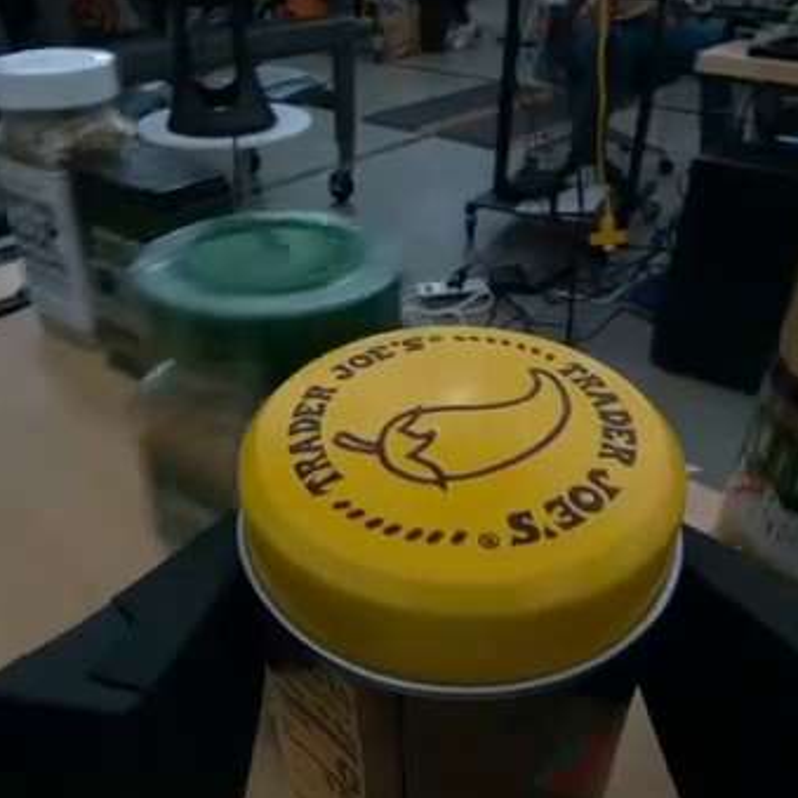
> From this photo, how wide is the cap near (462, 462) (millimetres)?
43 millimetres
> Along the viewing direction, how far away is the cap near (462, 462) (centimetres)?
7.6 centimetres
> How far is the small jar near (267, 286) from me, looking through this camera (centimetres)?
11.7 centimetres
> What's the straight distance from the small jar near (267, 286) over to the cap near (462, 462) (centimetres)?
5.4 centimetres
